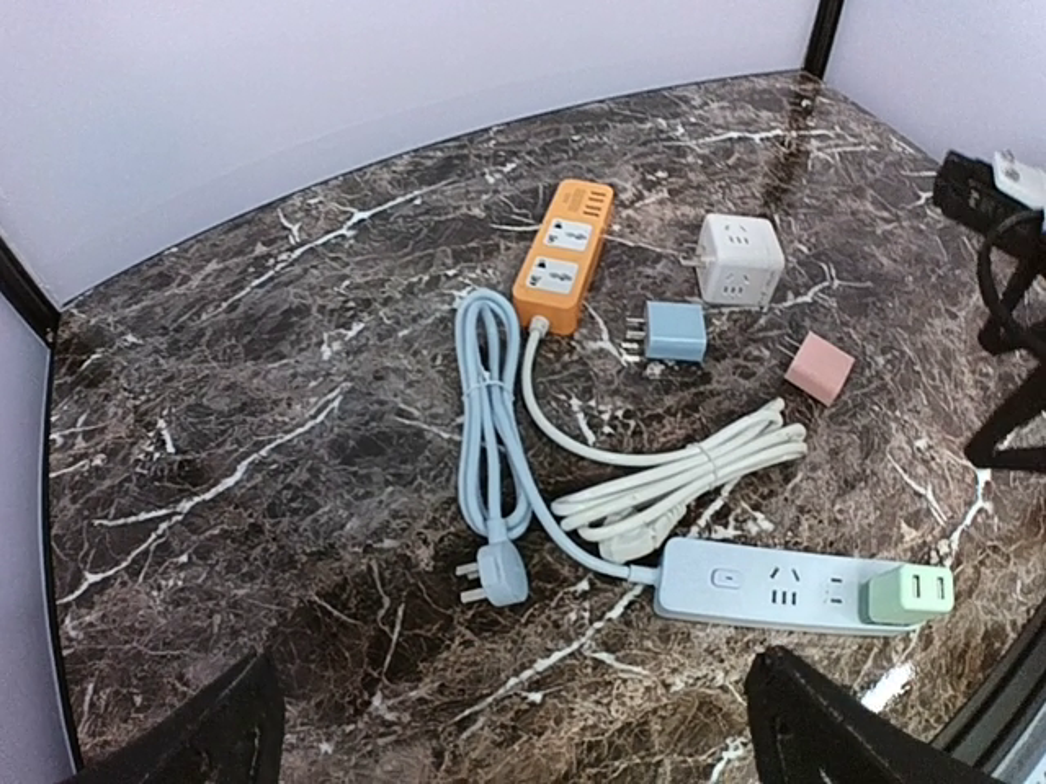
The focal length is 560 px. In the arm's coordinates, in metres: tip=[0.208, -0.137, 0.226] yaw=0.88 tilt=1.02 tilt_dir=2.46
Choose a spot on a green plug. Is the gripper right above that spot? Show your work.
Green plug: pixel (909, 595)
Spot straight below the gripper: (528, 719)
Error right in the picture ≈ 0.201 m
Error up in the picture ≈ 0.032 m
Picture right, in the arm's axes = (cos(yaw), sin(yaw)) = (cos(0.88), sin(0.88)) = (0.637, 0.771)
Picture up, in the arm's axes = (-sin(yaw), cos(yaw)) = (-0.771, 0.637)
Move = error right × picture right + error up × picture up = 0.201 × (0.637, 0.771) + 0.032 × (-0.771, 0.637) = (0.103, 0.175) m
Target = tip + move = (0.208, -0.137) + (0.103, 0.175) = (0.311, 0.038) m
Distance to move = √(0.103² + 0.175²) = 0.203 m
Lined up (within 0.02 m)? 0.203 ≥ 0.02, so no
